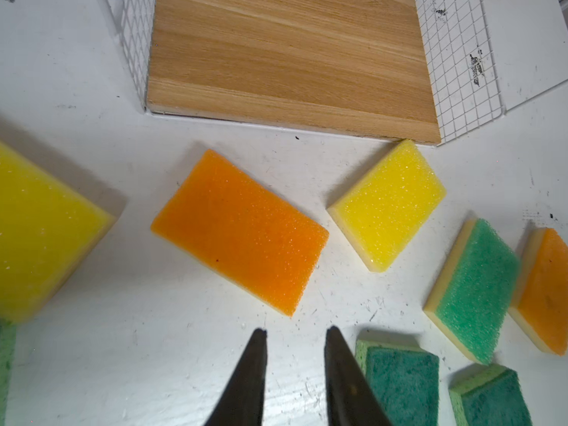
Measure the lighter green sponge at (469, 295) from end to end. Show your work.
Real span ≈ 12.0 cm
Endpoints: (454, 344), (491, 227)
Span in the image = √((491 − 454)² + (344 − 227)²) = 123 px
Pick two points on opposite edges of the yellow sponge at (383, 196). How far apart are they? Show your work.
Real span ≈ 7.1 cm
Endpoints: (364, 176), (416, 232)
Span in the image = √((416 − 364)² + (232 − 176)²) = 76 px
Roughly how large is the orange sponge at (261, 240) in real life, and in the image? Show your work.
Real span ≈ 11.4 cm
Endpoints: (179, 189), (311, 272)
Span in the image = √((311 − 179)² + (272 − 189)²) = 156 px
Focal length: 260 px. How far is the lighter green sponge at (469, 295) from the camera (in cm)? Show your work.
Distance from the camera = focal length × real span / span in the image = 260 × 12.0 / 123 = 25.4 cm
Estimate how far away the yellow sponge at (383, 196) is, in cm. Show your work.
Distance from the camera = focal length × real span / span in the image = 260 × 7.1 / 76 = 24.3 cm
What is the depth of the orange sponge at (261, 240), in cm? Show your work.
Distance from the camera = focal length × real span / span in the image = 260 × 11.4 / 156 = 19.0 cm
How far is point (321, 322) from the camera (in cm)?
21.5
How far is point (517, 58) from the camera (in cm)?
40.9
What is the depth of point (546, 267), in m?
0.292
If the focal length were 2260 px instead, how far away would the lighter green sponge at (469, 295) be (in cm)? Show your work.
Distance from the camera = focal length × real span / span in the image = 2260 × 12.0 / 123 = 220.5 cm
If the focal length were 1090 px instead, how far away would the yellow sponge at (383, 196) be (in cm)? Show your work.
Distance from the camera = focal length × real span / span in the image = 1090 × 7.1 / 76 = 101.8 cm
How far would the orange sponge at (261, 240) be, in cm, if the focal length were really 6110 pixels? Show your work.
Distance from the camera = focal length × real span / span in the image = 6110 × 11.4 / 156 = 446.5 cm
